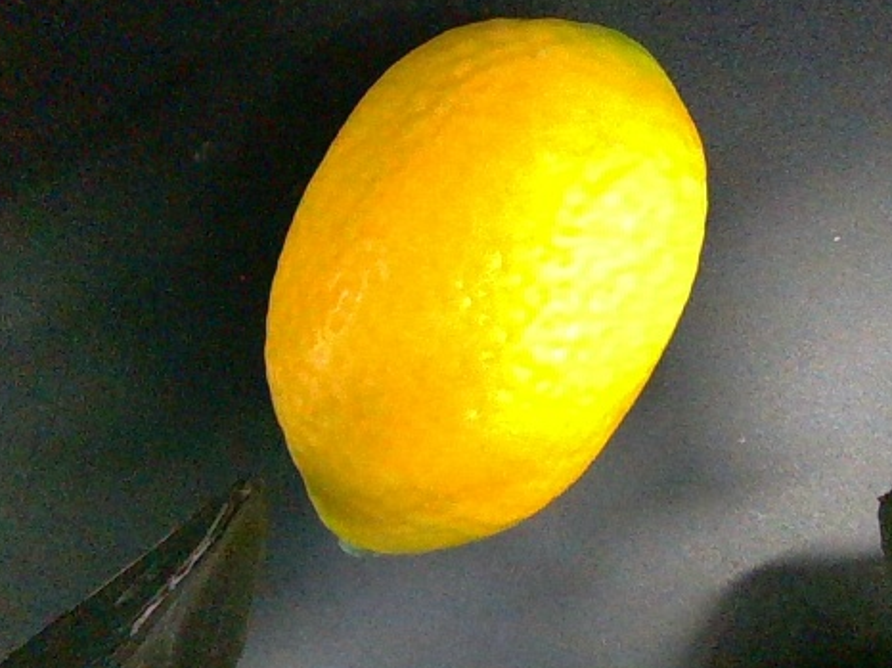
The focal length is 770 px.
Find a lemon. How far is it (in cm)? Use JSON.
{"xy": [490, 257], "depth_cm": 8.7}
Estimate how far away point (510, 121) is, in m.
0.089
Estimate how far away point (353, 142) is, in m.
0.099
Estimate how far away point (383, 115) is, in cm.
9.6
